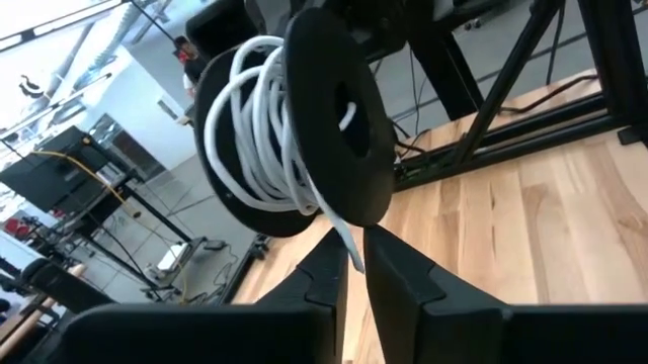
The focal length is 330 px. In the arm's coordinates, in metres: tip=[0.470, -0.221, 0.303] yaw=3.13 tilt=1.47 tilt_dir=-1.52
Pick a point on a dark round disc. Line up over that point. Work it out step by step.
Dark round disc: at (347, 157)
Spot straight below the gripper: (357, 242)
Error right in the image: about 0.012 m, after correcting for the viewing angle (in raw pixels, the point is left of the landing spot)
Error up in the image: about 0.008 m
Image right, in the arm's axes = (cos(yaw), sin(yaw)) = (cos(3.13), sin(3.13)) = (-1.000, 0.012)
Image up, in the arm's axes = (-sin(yaw), cos(yaw)) = (-0.012, -1.000)
Move = error right * image right + error up * image up = 0.012 * (-1.000, 0.012) + 0.008 * (-0.012, -1.000) = (-0.012, -0.008) m
Target = tip + move = (0.470, -0.221) + (-0.012, -0.008) = (0.458, -0.229) m
Distance to move = sqrt((-0.012)^2 + (-0.008)^2) = 0.014 m
Lined up to begin with (within 0.02 m)? 0.014 < 0.02, so yes
